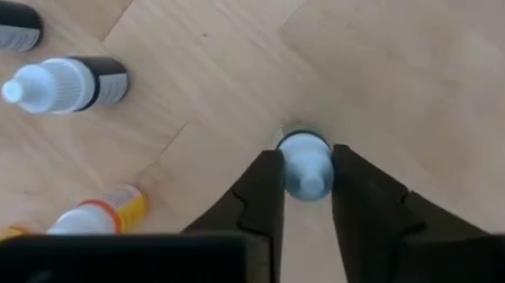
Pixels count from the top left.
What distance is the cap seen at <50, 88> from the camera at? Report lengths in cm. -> 10.4 centimeters
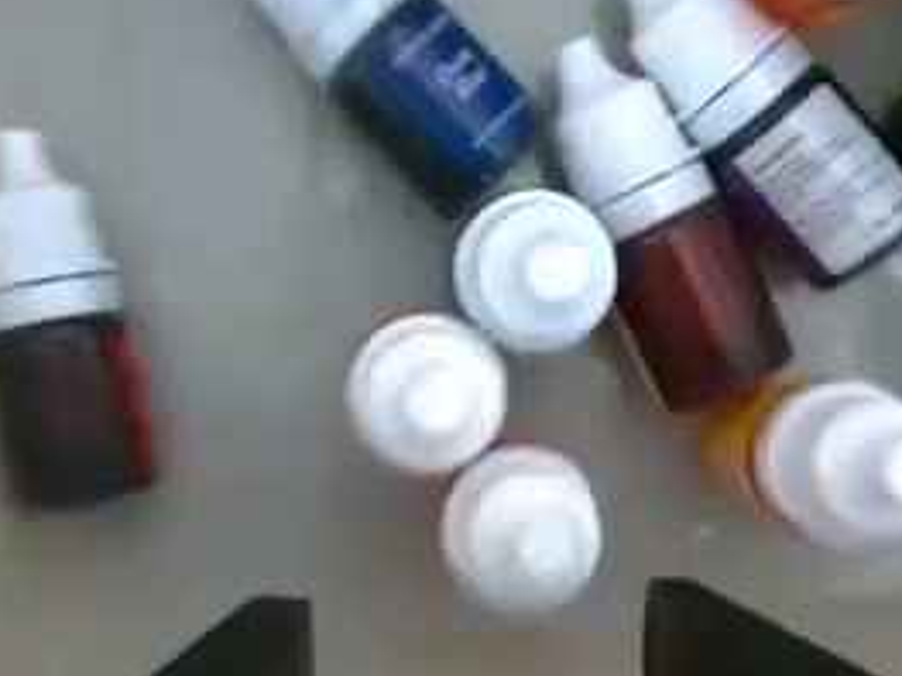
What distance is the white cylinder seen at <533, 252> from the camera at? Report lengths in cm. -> 12.4 centimeters
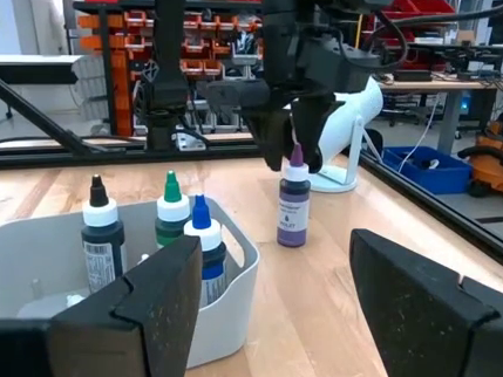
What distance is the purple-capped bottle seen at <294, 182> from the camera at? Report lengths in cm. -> 41.5 centimeters
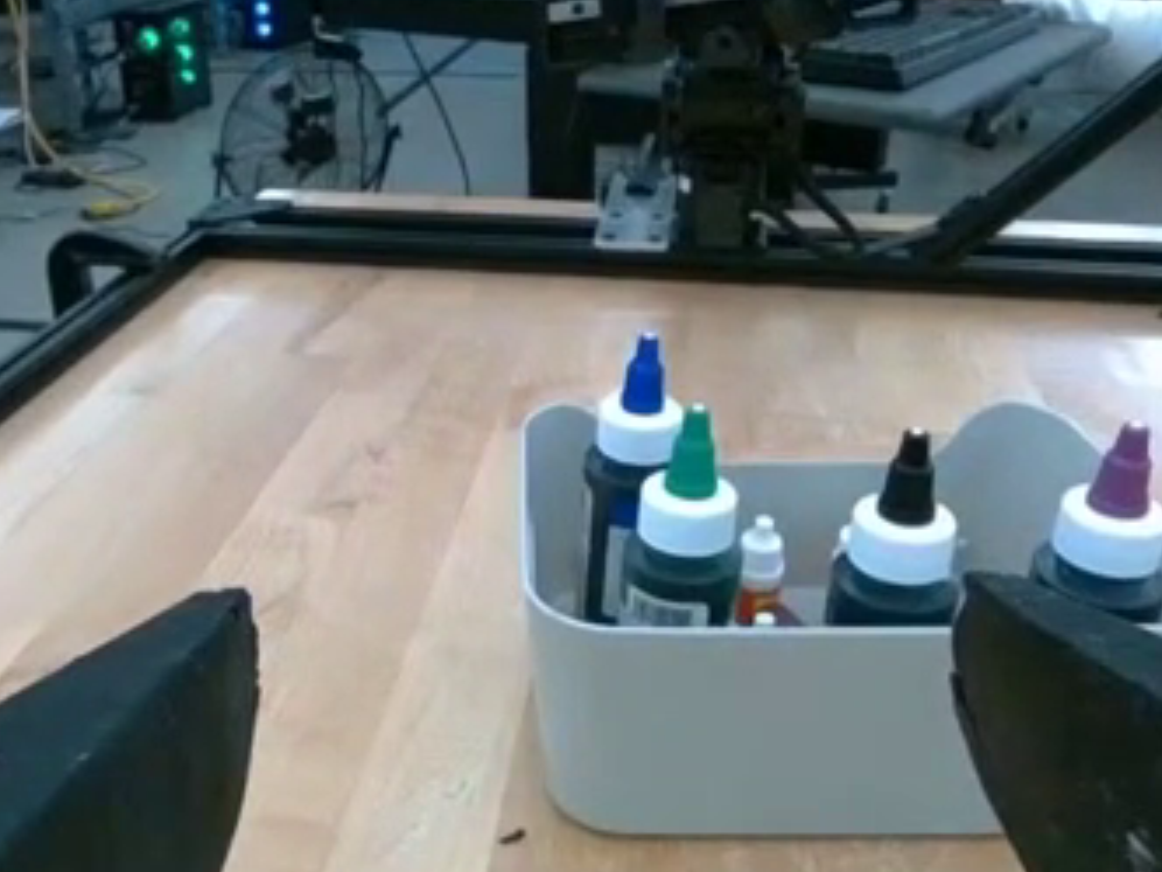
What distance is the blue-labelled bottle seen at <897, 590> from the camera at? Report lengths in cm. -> 29.8 centimeters
